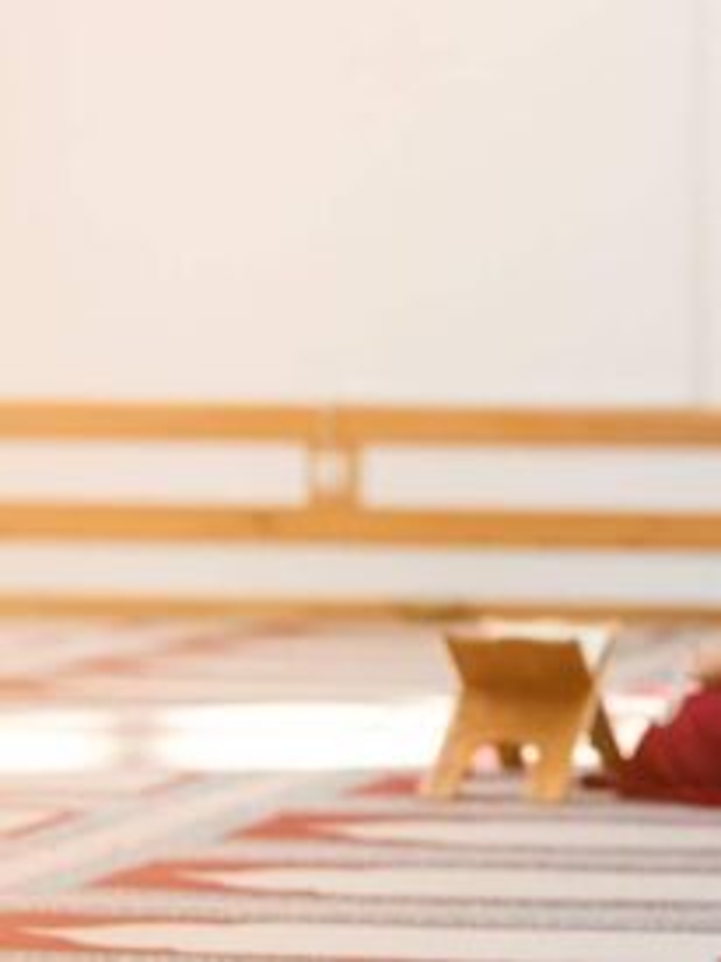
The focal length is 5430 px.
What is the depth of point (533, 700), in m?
8.761
